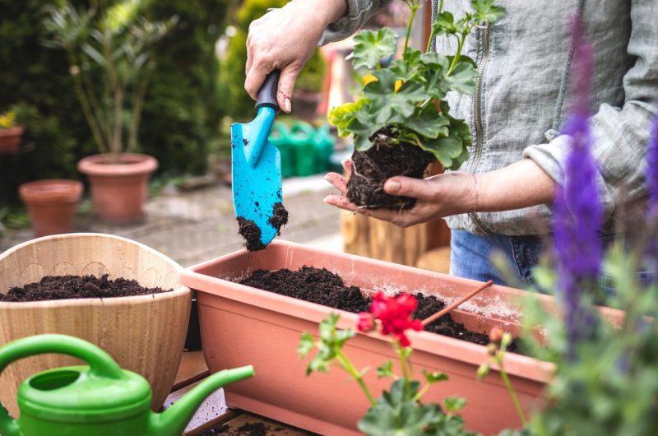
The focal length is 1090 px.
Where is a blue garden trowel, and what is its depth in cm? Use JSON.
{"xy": [257, 172], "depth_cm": 156.0}
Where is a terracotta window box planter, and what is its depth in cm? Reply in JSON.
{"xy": [332, 392], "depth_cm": 133.9}
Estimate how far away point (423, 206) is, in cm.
139.9
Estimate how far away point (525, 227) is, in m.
1.516
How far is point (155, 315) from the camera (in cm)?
131.3
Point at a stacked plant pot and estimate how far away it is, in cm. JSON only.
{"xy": [51, 205], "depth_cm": 374.2}
